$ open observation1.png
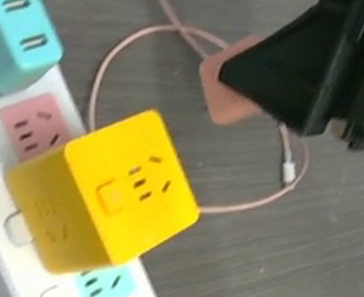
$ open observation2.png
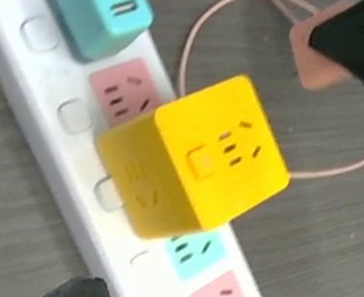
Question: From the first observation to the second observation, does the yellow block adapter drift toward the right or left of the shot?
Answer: right

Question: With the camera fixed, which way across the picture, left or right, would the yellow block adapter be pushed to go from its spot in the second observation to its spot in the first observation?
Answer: left

